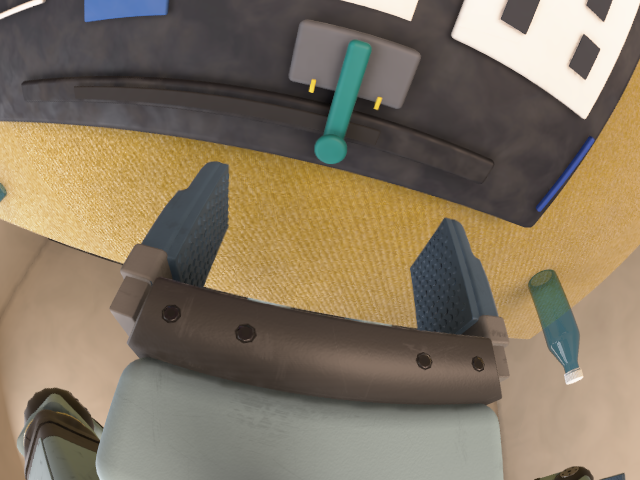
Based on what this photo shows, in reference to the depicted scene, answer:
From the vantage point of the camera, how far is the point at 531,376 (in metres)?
1.55

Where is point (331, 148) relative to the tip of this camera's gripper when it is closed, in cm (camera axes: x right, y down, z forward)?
(0.4, -6.9, 10.7)

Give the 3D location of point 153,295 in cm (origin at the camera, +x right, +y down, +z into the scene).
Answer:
(-3.9, 1.3, 6.0)

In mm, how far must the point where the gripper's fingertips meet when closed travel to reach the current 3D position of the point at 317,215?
280

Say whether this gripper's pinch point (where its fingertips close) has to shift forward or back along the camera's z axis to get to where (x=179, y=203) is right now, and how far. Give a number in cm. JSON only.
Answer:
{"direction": "back", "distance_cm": 4.0}

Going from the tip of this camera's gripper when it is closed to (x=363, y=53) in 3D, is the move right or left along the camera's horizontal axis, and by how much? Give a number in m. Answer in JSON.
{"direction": "right", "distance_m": 0.027}

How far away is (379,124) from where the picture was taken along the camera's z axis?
246 millimetres

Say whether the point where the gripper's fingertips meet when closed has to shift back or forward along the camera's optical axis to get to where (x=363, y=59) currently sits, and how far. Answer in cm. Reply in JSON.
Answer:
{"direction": "forward", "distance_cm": 5.6}

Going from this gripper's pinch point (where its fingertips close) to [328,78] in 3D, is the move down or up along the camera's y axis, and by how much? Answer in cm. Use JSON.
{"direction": "up", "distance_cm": 12.3}

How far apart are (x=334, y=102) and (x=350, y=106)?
0.01 meters

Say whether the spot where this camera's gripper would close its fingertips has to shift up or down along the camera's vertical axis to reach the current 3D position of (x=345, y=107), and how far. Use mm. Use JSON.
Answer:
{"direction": "up", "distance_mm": 98}

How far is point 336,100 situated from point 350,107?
1.3 centimetres

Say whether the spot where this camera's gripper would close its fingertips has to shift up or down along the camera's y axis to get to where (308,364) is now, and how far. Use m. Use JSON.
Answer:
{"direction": "down", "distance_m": 0.035}

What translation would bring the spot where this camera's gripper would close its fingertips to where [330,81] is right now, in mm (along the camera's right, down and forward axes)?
(3, -121, 83)

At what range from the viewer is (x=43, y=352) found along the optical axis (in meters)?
1.25

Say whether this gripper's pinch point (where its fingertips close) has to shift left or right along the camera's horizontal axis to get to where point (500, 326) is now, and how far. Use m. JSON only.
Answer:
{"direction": "right", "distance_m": 0.056}

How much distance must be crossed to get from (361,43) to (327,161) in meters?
0.10

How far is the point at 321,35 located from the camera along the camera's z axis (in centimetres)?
18.6

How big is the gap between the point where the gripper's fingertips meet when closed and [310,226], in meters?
0.30

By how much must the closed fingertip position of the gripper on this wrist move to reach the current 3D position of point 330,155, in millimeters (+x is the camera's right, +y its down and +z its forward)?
(4, -64, 112)
